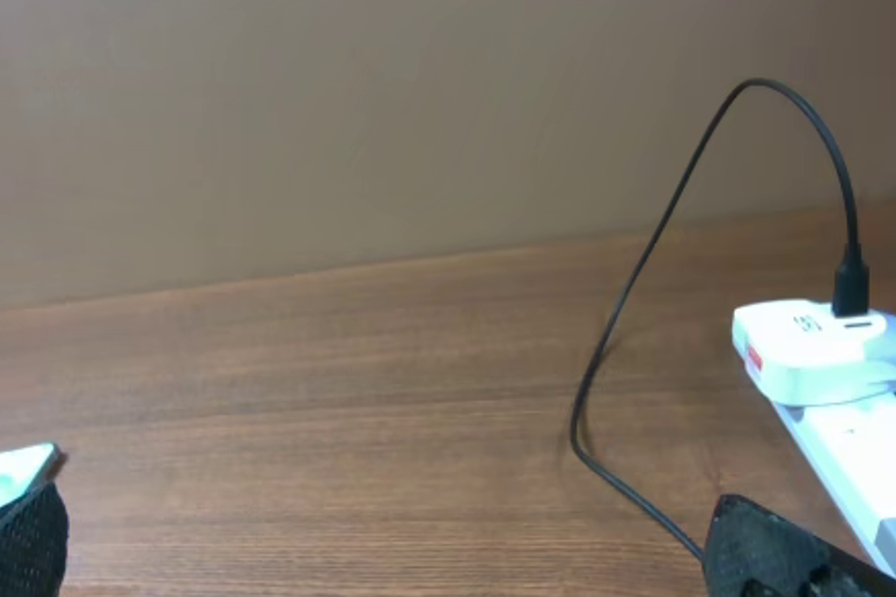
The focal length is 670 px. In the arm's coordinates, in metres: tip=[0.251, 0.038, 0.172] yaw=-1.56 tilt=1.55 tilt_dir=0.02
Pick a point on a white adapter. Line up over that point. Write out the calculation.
White adapter: pixel (823, 358)
Where the gripper would land: below the picture
Error right in the picture: about 0.183 m
Error up in the picture: about 0.196 m
Picture right, in the arm's axes = (cos(yaw), sin(yaw)) = (cos(-1.56), sin(-1.56)) = (0.011, -1.000)
Picture up, in the arm's axes = (-sin(yaw), cos(yaw)) = (1.000, 0.011)
Move = error right * picture right + error up * picture up = 0.183 * (0.011, -1.000) + 0.196 * (1.000, 0.011) = (0.198, -0.181) m
New position = tip + move = (0.251, 0.038) + (0.198, -0.181) = (0.449, -0.143) m
Length of the move = sqrt(0.198^2 + (-0.181)^2) = 0.268 m
Already lined up (within 0.02 m)? 0.268 >= 0.02, so no
